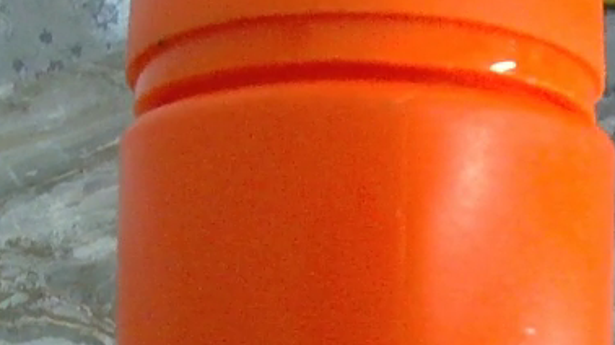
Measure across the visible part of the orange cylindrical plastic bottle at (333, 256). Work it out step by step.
Actual size ≈ 4.8 cm
Edge pixels: (119, 253), (613, 262)
Size in the image = √((613 - 119)² + (262 - 253)²) = 494 px
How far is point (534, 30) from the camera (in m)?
0.056
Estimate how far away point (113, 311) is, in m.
0.377
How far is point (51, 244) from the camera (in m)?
0.403
